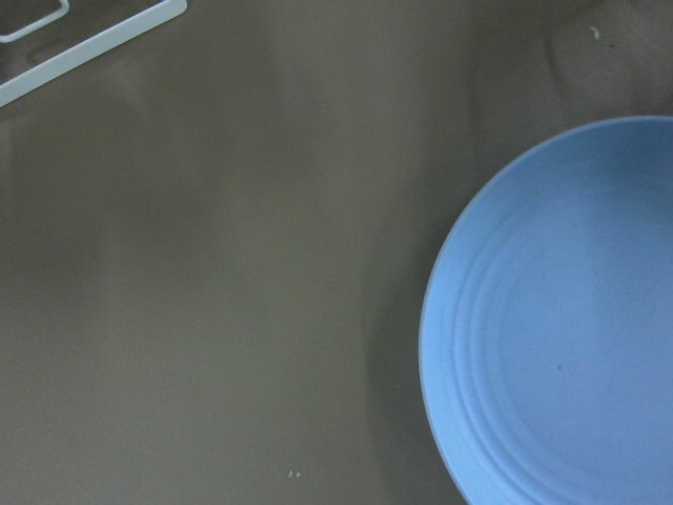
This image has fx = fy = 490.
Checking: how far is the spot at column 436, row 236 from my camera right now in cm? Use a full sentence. The spot at column 436, row 236 lies at roughly 26.1cm from the camera.
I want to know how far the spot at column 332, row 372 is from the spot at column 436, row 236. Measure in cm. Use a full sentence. The Euclidean distance from the spot at column 332, row 372 to the spot at column 436, row 236 measures 9.1cm.
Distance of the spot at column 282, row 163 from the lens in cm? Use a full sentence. From the lens, the spot at column 282, row 163 is about 26.5cm away.
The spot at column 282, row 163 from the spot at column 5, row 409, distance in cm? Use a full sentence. A string stretched from the spot at column 282, row 163 to the spot at column 5, row 409 would measure 19.8cm.
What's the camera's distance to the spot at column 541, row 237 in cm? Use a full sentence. Looking through the camera, the spot at column 541, row 237 is about 25.6cm away.
